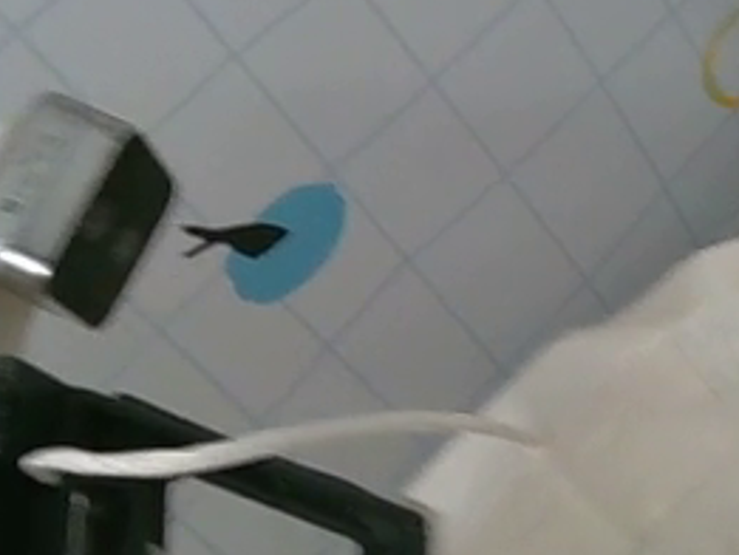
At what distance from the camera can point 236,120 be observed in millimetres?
625

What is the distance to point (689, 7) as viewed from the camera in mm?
741

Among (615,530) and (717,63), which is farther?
(717,63)

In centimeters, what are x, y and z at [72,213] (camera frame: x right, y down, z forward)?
(-6.1, -1.3, 23.3)

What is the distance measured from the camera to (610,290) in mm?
755

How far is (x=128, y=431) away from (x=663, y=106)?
595mm

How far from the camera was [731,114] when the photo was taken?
772 mm

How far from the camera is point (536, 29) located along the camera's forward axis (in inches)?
27.32

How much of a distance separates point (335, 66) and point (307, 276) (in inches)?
4.82

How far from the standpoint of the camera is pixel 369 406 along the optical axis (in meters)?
0.692

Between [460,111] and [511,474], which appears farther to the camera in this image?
[460,111]

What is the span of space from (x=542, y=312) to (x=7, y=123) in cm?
53.1

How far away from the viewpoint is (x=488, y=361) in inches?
28.48

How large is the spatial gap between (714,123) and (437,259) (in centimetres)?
23.2

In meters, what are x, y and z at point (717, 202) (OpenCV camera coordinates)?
(0.248, -0.053, 0.781)

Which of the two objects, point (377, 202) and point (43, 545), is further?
point (377, 202)

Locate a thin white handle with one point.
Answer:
(273, 448)

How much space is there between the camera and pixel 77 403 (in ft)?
0.740
